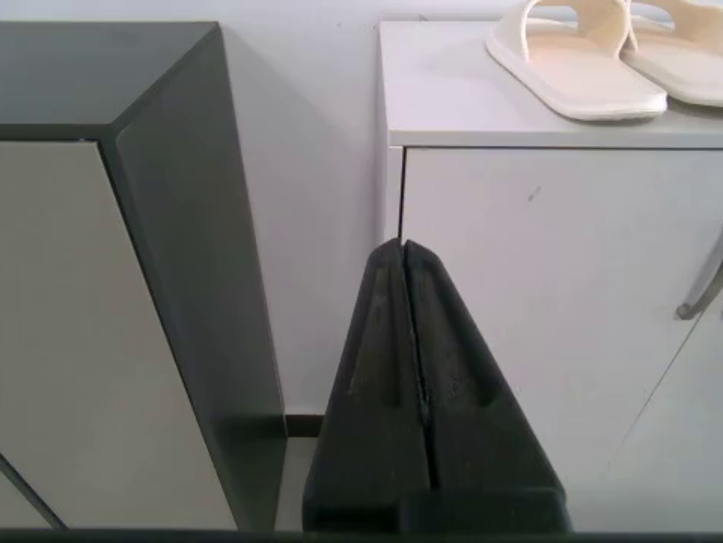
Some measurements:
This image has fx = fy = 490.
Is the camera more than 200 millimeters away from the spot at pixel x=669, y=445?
yes

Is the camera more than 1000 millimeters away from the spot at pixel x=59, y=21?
no

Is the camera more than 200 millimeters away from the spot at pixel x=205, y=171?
yes

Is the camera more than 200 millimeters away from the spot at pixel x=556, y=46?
yes

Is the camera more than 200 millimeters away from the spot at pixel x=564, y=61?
yes

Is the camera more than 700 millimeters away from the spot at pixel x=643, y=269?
no

